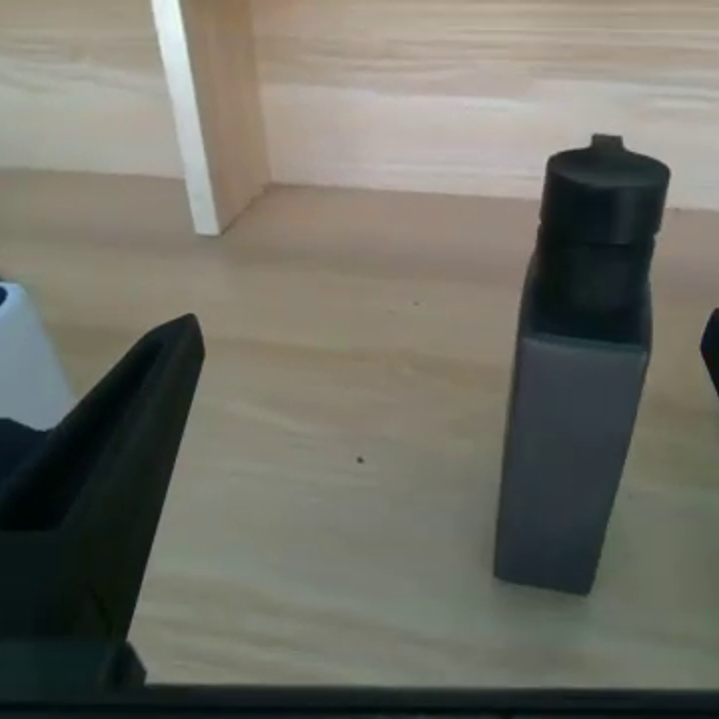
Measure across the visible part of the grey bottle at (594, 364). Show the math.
True size ≈ 3.3 cm
Opposite edges: (516, 355), (647, 371)
Apparent size = √((647 - 516)² + (371 - 355)²) = 132 px
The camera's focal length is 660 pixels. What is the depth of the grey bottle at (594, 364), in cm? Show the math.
Distance from the camera = focal length × true size / apparent size = 660 × 3.3 / 132 = 16.5 cm
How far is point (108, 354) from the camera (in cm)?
33.7
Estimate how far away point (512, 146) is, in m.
0.461
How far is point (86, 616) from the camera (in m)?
0.074
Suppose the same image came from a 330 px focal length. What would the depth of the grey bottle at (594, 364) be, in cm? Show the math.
Distance from the camera = focal length × true size / apparent size = 330 × 3.3 / 132 = 8.2 cm
